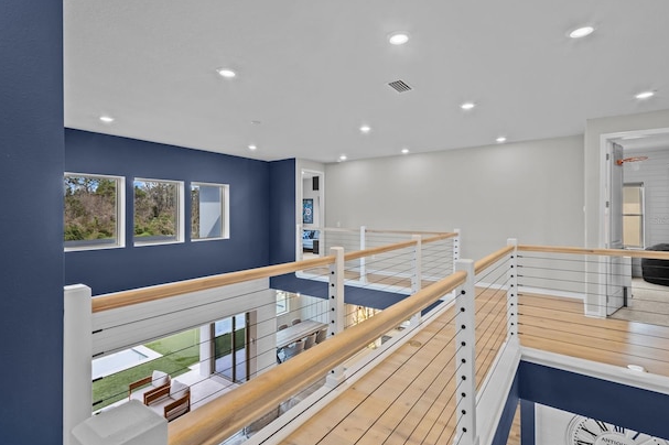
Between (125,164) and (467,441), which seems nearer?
(467,441)

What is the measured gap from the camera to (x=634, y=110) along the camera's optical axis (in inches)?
142

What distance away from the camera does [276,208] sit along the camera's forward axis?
7.17 m

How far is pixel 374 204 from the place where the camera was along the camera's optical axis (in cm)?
673

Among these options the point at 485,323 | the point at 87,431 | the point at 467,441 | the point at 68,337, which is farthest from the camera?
the point at 485,323

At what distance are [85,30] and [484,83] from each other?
3034mm

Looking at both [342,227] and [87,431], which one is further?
[342,227]

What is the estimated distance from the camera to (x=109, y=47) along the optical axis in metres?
2.37

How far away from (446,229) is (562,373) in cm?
342

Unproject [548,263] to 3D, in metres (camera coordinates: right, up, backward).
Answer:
(3.26, -0.63, -5.10)

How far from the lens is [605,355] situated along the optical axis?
2.77 metres

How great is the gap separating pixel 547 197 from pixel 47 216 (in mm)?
5693

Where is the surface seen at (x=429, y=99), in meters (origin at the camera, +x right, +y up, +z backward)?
(0.97, 1.26, -3.43)

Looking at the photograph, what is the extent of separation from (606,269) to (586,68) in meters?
2.37

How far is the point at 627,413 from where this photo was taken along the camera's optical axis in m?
2.38

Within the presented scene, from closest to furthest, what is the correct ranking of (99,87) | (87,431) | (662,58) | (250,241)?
(87,431) < (662,58) < (99,87) < (250,241)

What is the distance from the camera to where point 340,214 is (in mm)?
7221

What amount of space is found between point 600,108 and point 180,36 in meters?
4.10

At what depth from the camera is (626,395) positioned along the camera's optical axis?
2381 millimetres

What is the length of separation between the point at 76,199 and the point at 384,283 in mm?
4609

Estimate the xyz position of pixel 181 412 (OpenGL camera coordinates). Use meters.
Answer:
(-2.45, -3.04, -5.47)

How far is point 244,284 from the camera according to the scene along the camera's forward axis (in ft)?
19.7

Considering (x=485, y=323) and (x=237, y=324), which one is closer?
(x=485, y=323)
